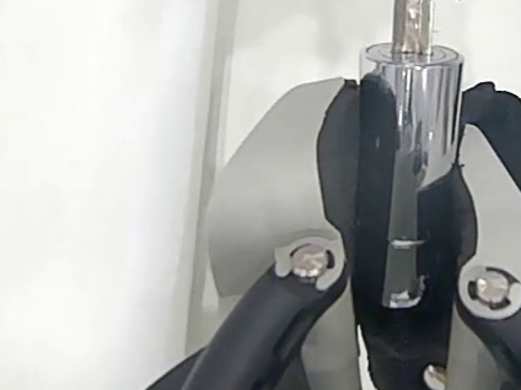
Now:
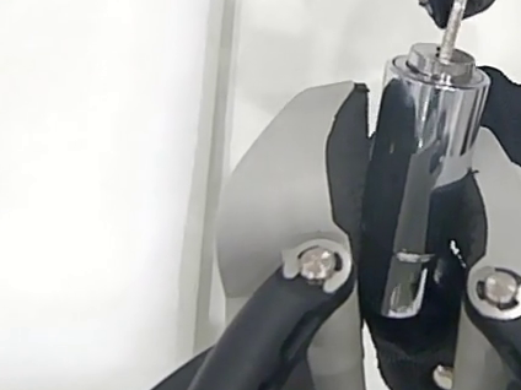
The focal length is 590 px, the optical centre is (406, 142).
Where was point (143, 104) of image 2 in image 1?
[129, 152]
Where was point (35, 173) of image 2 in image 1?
[11, 228]
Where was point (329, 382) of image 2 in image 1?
on the gripper
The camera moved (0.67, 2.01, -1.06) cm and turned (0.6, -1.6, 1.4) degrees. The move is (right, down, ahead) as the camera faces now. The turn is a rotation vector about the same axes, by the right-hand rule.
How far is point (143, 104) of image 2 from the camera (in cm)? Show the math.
In image 1: (129, 152)
Lens distortion: small
Without the rotation = (129, 152) rotated by (-0.6, 1.6, -1.4) degrees = (149, 164)
Disparity in y = 164 − 104 = 60 px
Pixels from centre = 164 − 142 = 22 px
Depth = (focal length × move down − pixels from centre × move ahead) / disparity = (590 × 2.01 − 22 × (-1.06)) / 60 = (1185.9 − (-23.32)) / 60 = 1209.22 / 60 = 20.2 cm
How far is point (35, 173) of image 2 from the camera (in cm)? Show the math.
In image 1: (11, 228)
Lens distortion: too large to triangulate
Depth ≈ 18.3 cm
